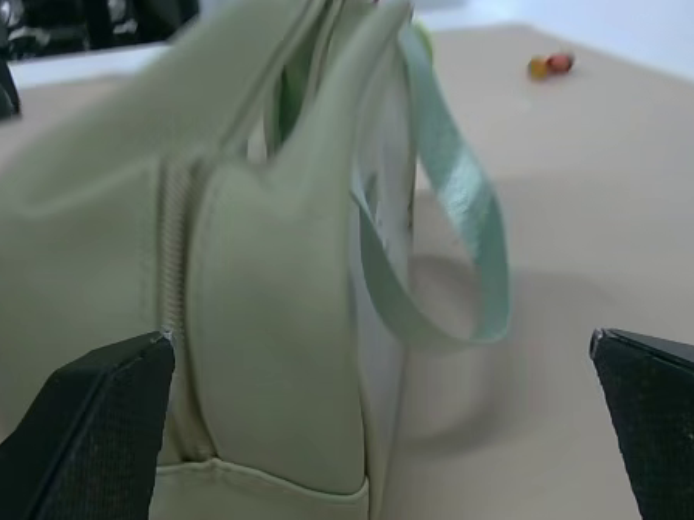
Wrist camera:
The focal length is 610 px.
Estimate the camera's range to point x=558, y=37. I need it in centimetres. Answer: 78.5
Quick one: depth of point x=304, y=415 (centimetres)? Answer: 15.1
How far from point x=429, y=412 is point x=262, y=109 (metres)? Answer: 0.149
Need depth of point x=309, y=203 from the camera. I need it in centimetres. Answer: 14.9
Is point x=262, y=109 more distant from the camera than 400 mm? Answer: No
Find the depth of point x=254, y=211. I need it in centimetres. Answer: 14.8
